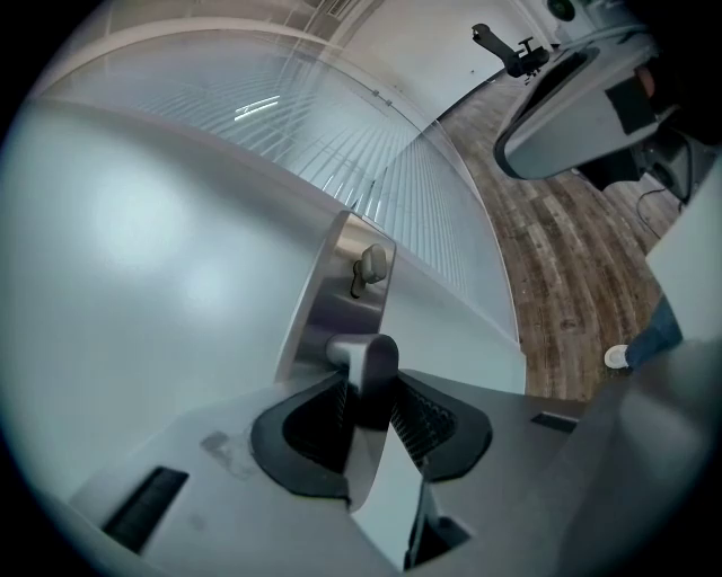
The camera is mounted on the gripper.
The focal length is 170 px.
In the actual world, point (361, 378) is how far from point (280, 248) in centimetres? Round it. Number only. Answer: 16
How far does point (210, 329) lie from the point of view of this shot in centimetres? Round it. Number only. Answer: 12
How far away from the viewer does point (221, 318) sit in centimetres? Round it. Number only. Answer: 13
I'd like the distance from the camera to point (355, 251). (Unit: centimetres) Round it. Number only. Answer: 14
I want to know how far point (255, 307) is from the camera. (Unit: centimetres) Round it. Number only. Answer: 15
